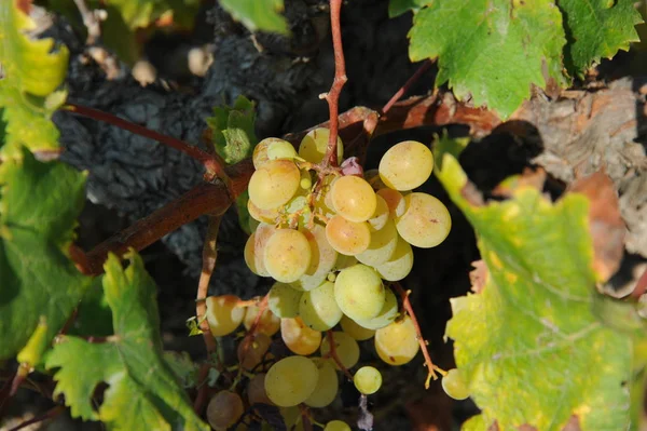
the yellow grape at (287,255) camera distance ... 324 millimeters
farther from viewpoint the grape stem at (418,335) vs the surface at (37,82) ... The grape stem at (418,335)
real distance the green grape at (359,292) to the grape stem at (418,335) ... 41 millimeters
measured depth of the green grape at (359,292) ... 339 millimeters
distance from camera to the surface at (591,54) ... 390 millimeters
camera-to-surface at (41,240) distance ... 306 millimeters
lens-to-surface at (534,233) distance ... 283 millimeters
